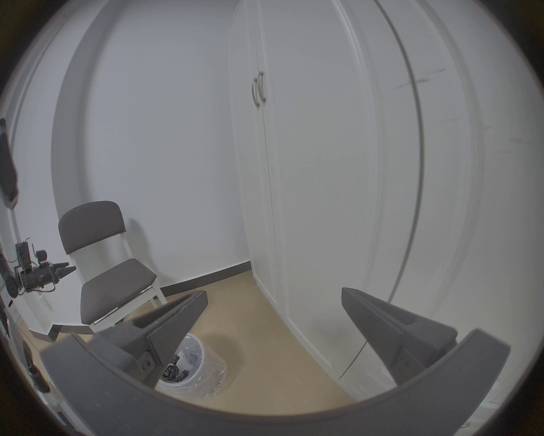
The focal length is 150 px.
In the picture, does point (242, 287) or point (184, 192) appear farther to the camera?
point (242, 287)

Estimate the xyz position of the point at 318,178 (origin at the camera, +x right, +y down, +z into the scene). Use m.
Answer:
(0.092, -0.081, 0.281)

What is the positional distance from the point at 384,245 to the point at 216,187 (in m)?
0.97

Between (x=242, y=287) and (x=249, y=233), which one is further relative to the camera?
(x=242, y=287)

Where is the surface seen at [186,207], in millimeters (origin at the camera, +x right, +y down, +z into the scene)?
(-566, -78, 879)

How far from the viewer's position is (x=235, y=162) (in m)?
0.96

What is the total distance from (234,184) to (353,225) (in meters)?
0.91

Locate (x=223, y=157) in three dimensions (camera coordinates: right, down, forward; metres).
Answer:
(-0.329, -0.412, 0.922)

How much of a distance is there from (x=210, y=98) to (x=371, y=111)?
1058mm

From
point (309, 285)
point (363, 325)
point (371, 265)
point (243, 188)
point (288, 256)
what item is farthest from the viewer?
point (243, 188)

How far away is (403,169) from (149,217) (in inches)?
45.17

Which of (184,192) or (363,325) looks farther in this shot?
(184,192)

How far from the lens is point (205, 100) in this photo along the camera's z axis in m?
0.76

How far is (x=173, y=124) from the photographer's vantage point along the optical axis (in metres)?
0.71

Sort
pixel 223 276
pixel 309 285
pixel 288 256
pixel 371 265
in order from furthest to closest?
1. pixel 223 276
2. pixel 288 256
3. pixel 309 285
4. pixel 371 265

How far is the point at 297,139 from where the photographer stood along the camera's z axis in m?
0.30

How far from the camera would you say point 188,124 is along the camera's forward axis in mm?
754

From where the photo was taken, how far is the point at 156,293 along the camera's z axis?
0.50 meters

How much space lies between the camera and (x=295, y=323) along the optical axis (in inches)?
21.66

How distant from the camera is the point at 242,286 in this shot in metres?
1.04

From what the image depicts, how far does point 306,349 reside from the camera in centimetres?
53.0

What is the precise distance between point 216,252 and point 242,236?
0.23 metres

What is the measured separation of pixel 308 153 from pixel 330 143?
59 millimetres
